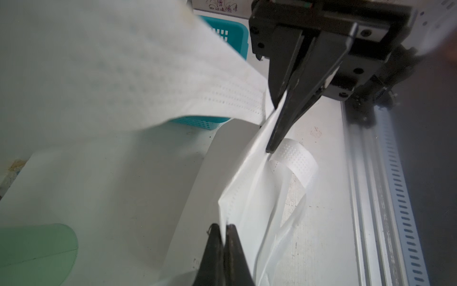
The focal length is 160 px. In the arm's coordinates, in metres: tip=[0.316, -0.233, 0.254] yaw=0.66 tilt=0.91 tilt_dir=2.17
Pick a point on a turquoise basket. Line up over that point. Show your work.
Turquoise basket: pixel (232, 32)
Where the gripper would land: (216, 224)
Error right in the image ≈ 0.028 m
Error up in the image ≈ 0.403 m
Image right, in the arm's axes = (cos(yaw), sin(yaw)) = (cos(0.66), sin(0.66)) = (0.790, 0.613)
Image up, in the arm's axes = (-sin(yaw), cos(yaw)) = (-0.613, 0.790)
Move = error right × image right + error up × image up = 0.028 × (0.790, 0.613) + 0.403 × (-0.613, 0.790) = (-0.225, 0.336) m
Goal = tip + move = (0.316, -0.233) + (-0.225, 0.336) = (0.091, 0.103) m
Distance to move = √((-0.225)² + 0.336²) = 0.404 m
Lined up to begin with (within 0.02 m)? 0.404 ≥ 0.02, so no
